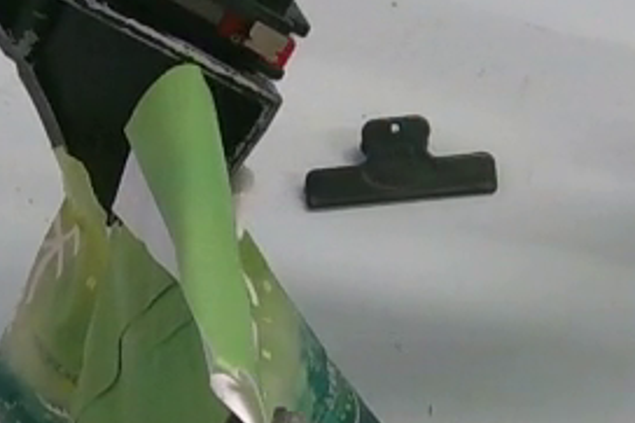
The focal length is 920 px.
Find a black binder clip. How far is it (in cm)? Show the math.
Position in the image: (400, 171)
Opposite edges: (394, 117), (402, 199)
Size in pixels = √((402 - 394)² + (199 - 117)²) = 82 px
True size ≈ 4.7 cm
Distance from the camera = focal length · true size / size in pixels = 920 · 4.7 / 82 = 52.7 cm
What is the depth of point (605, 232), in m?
0.48
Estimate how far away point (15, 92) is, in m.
0.54
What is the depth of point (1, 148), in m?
0.52
